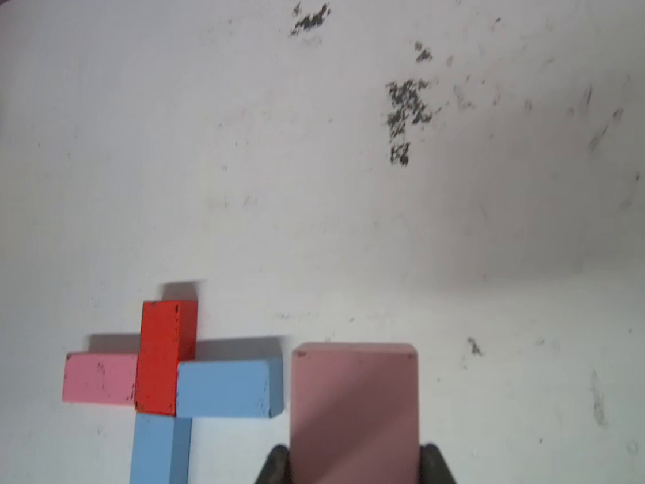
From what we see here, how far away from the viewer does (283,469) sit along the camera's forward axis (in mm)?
85

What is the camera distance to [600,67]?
0.179 m

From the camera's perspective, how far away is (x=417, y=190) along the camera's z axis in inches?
8.11

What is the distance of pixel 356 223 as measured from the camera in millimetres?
217

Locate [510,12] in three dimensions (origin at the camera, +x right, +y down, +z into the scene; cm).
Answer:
(10.1, -11.5, 20.1)

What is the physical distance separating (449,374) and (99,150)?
290mm

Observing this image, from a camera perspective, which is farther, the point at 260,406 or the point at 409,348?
the point at 260,406

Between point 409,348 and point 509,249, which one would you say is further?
point 509,249

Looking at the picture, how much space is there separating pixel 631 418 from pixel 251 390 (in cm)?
17.7

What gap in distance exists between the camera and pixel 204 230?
259 mm

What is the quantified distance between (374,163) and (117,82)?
221 mm

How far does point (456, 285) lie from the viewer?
19.0cm

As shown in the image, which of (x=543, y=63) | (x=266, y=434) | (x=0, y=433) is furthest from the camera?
(x=0, y=433)

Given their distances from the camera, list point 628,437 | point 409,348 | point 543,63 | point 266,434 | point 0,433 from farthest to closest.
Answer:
point 0,433 → point 266,434 → point 543,63 → point 628,437 → point 409,348

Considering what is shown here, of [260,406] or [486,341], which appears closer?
[486,341]

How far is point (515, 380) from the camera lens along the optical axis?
17.3 centimetres

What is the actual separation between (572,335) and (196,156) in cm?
24.2

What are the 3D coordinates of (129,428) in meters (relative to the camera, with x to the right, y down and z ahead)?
(-0.121, 0.110, 0.257)

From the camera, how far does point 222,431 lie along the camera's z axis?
23.0 cm

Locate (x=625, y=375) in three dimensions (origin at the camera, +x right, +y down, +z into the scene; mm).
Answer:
(131, 54, 156)

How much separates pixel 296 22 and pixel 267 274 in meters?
0.154

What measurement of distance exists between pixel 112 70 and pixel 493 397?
0.341 metres

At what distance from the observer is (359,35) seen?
236 mm
